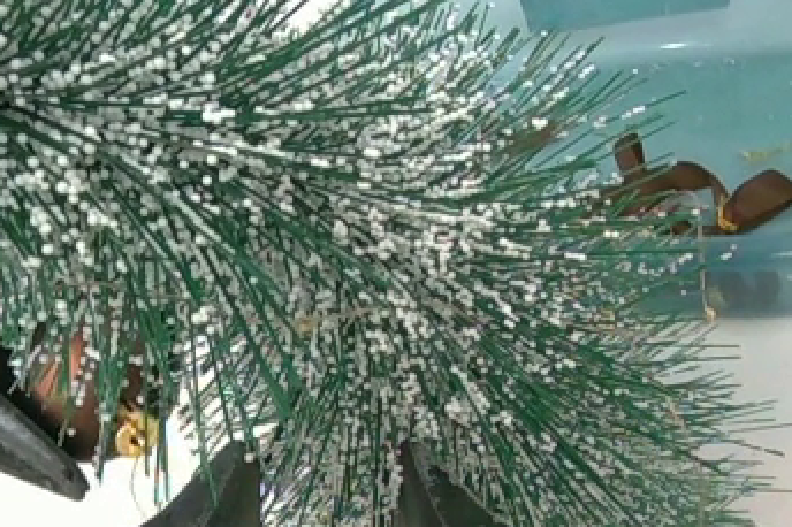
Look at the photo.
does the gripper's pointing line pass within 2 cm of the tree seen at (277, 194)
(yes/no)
No
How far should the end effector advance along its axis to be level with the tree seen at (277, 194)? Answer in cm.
1.0
